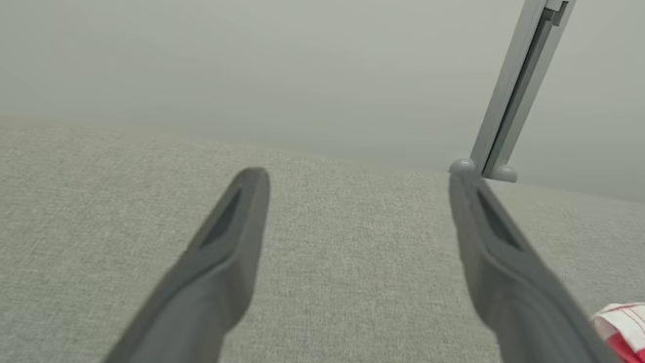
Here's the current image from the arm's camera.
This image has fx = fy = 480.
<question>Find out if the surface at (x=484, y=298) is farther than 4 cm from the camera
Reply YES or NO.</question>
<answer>YES</answer>
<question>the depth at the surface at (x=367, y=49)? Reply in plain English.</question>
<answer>In this image, the depth of the surface at (x=367, y=49) is roughly 65.7 cm.</answer>
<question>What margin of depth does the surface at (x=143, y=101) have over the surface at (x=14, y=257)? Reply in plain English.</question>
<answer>The surface at (x=143, y=101) is more remote from the camera than the surface at (x=14, y=257) by 44.5 cm.</answer>
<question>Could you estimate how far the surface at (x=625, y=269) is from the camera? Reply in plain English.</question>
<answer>The surface at (x=625, y=269) has a depth from the camera of 33.4 cm.</answer>
